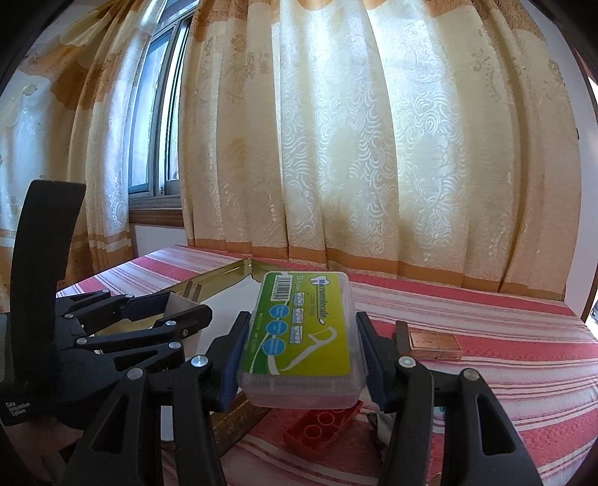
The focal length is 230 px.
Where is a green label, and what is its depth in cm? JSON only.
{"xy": [298, 336], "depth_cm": 9.4}
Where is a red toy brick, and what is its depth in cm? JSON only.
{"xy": [310, 436], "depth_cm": 12.9}
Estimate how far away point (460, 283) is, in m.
0.41
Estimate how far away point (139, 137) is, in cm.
106.0
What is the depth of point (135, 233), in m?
0.82
